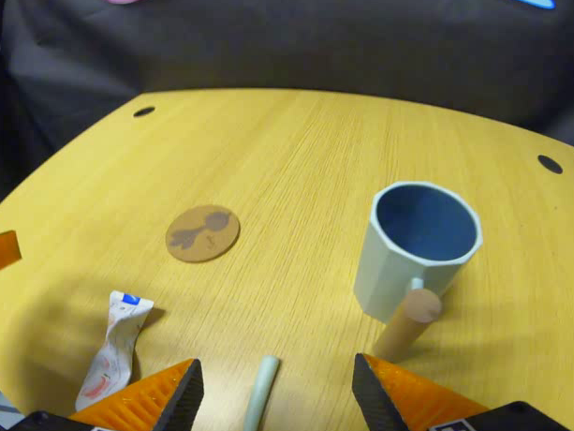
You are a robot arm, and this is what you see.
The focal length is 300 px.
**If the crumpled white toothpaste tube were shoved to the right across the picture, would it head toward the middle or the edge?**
the middle

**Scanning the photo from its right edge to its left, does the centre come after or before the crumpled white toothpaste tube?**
before

